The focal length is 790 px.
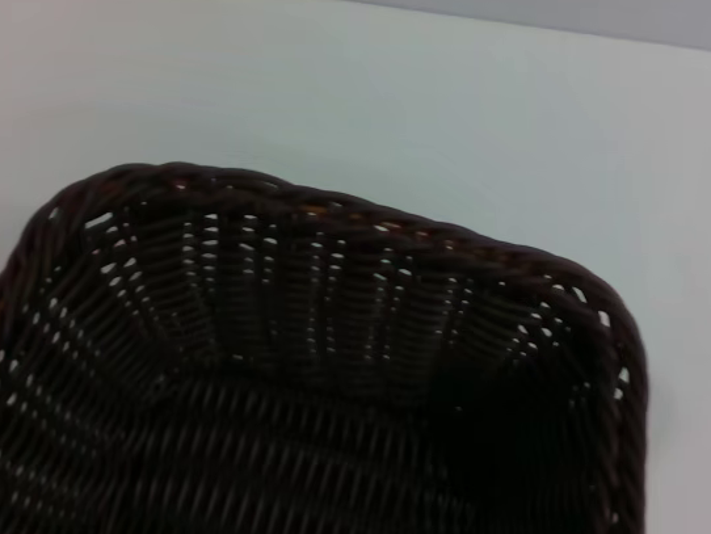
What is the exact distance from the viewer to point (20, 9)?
0.430m

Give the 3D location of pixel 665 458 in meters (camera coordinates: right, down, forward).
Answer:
(0.126, 0.078, 0.324)

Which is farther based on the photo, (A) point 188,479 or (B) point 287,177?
(B) point 287,177

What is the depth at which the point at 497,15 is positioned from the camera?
0.440 metres

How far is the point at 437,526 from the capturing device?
0.294m

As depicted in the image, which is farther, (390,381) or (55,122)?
(55,122)

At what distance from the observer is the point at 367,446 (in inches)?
12.09

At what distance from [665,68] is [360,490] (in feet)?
0.944

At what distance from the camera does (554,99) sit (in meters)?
0.420

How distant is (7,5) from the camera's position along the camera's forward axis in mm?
431

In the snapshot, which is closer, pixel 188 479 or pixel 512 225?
pixel 188 479

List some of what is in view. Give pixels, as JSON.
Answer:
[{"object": "basket", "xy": [308, 302]}]

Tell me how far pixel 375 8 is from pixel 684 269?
21.6 cm

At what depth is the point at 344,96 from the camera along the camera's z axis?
16.24 inches

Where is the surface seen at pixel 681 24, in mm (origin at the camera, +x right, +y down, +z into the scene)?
(173, -129, 428)

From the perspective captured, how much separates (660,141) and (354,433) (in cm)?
22.6

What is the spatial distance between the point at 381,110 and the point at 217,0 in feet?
0.379

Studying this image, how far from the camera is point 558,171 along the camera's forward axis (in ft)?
1.296
